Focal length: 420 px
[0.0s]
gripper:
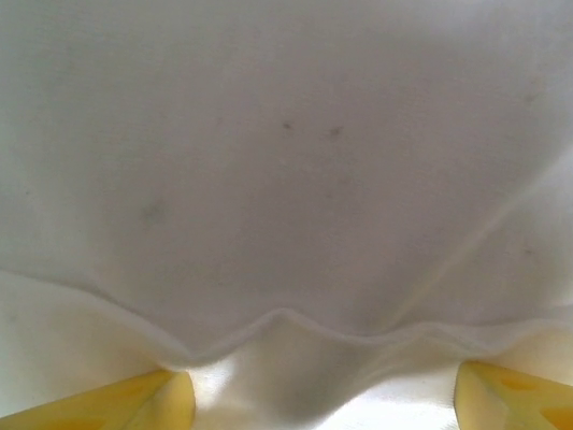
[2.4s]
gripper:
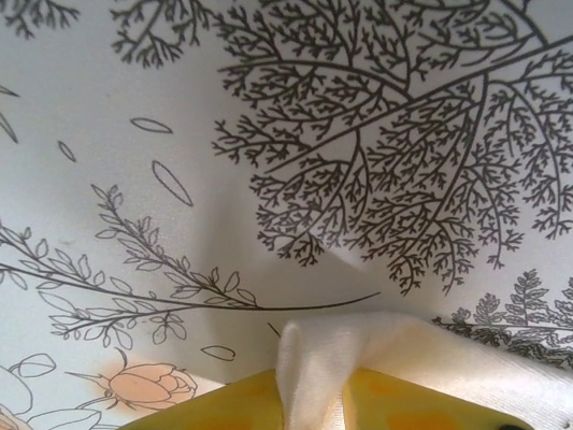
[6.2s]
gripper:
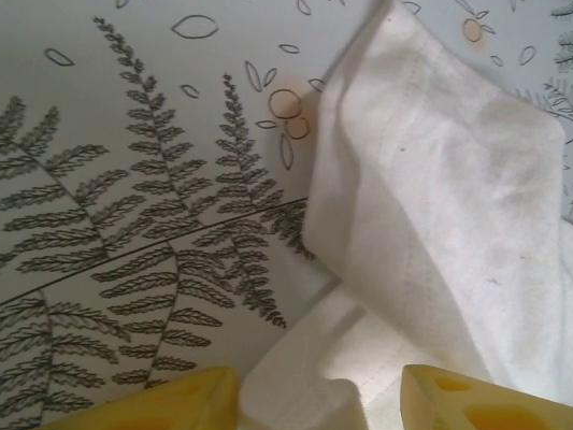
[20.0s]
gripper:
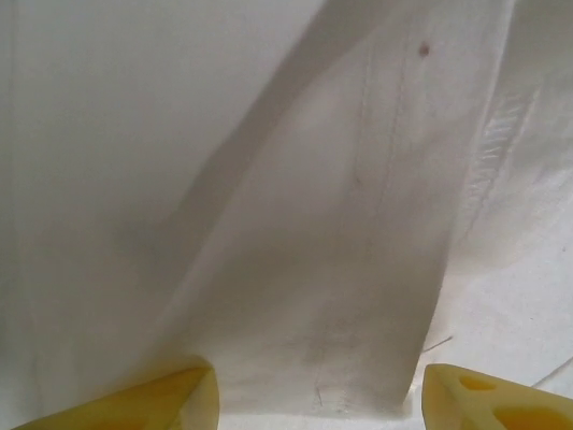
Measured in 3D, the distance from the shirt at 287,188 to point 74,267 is 5 cm.
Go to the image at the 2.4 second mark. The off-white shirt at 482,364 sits 9 cm from the camera.
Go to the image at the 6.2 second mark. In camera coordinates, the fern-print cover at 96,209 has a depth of 9 cm.
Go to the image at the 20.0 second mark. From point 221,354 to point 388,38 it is 9 cm.
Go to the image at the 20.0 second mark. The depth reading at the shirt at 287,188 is 10 cm.
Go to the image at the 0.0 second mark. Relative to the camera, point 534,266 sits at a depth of 8 cm.
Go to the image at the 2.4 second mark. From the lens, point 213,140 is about 6 cm away.
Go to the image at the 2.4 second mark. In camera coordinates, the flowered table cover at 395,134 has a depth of 6 cm.
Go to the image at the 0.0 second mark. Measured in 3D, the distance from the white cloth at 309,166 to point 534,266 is 5 cm.
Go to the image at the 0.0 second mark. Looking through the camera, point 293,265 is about 8 cm away.
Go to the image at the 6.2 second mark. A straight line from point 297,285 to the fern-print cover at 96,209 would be 5 cm long.
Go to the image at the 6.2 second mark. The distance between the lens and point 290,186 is 11 cm.
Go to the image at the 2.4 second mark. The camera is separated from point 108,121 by 6 cm.
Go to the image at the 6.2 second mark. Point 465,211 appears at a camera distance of 12 cm.
